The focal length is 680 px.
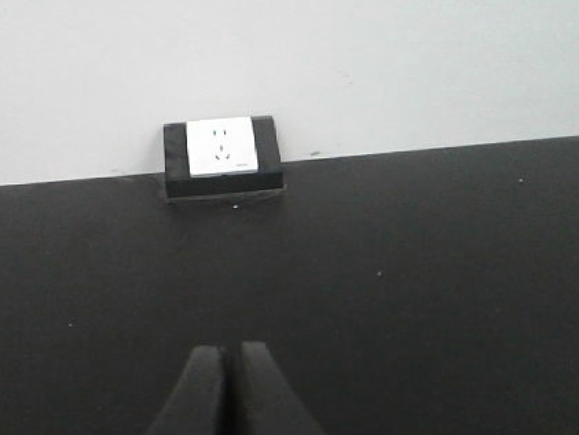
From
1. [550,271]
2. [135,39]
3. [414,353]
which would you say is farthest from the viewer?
[135,39]

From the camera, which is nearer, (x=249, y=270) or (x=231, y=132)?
(x=249, y=270)

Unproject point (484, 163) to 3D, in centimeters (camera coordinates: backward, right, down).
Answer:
(-89.0, 24.7, -7.0)

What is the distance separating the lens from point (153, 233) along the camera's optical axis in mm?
742

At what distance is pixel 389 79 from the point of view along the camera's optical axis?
89.1 cm

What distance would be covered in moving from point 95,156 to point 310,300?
1.342 ft

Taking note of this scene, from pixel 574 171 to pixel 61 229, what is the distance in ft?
2.021

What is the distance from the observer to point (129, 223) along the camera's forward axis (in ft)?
2.509

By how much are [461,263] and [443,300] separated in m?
0.070

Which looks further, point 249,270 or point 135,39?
point 135,39

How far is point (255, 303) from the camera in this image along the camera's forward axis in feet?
2.014

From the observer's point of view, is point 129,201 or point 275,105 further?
point 275,105

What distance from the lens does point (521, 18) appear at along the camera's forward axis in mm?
882

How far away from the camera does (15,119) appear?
0.836 m

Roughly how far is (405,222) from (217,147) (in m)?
0.249

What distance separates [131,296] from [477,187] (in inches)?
17.04

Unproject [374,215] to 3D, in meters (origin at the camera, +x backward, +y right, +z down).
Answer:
(-0.766, 0.095, -0.002)

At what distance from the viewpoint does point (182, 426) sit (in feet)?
0.281

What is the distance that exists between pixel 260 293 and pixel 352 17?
401 mm

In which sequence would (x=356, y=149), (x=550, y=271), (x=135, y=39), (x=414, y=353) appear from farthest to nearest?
(x=356, y=149) > (x=135, y=39) > (x=550, y=271) > (x=414, y=353)

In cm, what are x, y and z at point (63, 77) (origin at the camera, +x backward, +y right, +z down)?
(-82.3, -28.2, -17.5)

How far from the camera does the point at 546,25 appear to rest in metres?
0.891

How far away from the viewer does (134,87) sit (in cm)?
84.3
